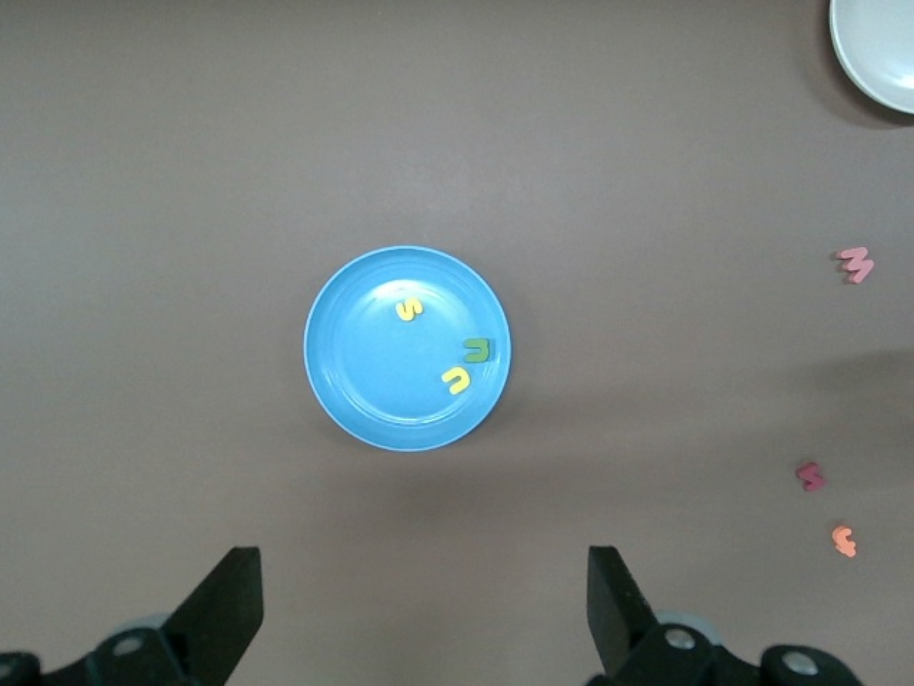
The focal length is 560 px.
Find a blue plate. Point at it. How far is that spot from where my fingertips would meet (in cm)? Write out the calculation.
Where the fingertips would meet: at (426, 558), depth: about 16.4 cm
Blue plate: at (407, 339), depth: about 54.4 cm
Forward = object depth - fingertip depth = 54.4 - 16.4 = 38.0 cm
Right of the fingertips: about -4.2 cm
Down from the fingertips: about -7.2 cm
Distance = sqrt(forward^2 + right^2 + down^2) = sqrt(38.0^2 + (-4.2)^2 + (-7.2)^2) = 38.9 cm
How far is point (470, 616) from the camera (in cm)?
58.2
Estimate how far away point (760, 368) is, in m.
0.55
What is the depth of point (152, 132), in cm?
53.1
